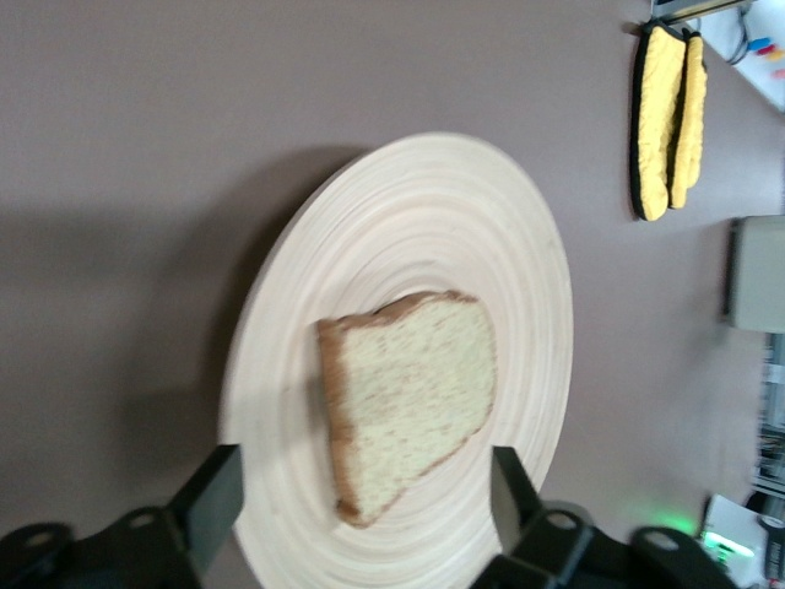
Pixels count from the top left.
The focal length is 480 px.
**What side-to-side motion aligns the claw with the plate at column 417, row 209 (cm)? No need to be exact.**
2 cm to the right.

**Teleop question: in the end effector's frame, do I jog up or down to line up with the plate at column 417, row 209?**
Up.

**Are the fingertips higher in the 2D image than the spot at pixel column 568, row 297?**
No.

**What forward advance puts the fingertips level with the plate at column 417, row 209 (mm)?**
130 mm.

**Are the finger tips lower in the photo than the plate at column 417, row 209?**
Yes.

